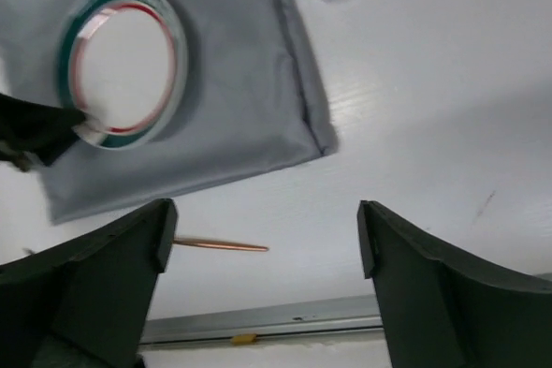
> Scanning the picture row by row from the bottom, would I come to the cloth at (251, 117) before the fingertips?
no
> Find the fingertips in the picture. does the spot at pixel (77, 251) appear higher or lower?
lower
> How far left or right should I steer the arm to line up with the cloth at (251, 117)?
27 mm to the left
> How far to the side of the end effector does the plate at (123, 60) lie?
194 mm to the left
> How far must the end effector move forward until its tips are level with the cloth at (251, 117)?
213 mm
